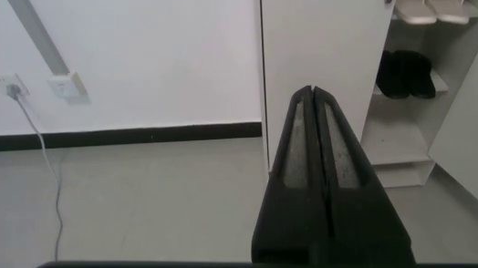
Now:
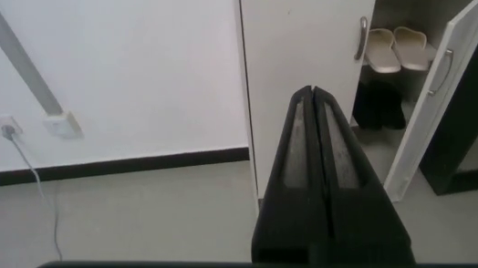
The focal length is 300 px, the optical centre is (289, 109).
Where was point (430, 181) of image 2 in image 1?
hidden
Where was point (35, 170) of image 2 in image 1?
[41, 136]
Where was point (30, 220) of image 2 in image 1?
[34, 186]
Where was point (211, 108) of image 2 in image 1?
[223, 76]
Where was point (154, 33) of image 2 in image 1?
out of view
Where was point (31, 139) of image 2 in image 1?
[37, 102]
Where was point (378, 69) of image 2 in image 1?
[410, 20]
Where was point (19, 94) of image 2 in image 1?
[25, 50]
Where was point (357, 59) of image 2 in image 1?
[387, 4]
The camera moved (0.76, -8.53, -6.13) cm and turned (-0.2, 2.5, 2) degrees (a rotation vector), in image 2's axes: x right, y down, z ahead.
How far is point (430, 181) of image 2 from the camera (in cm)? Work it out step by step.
In image 1: hidden, so can't triangulate
Depth ≈ 97.4 cm
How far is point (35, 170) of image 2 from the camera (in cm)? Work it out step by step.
In image 1: (41, 136)
Lens distortion: too large to triangulate
Depth ≈ 92.4 cm
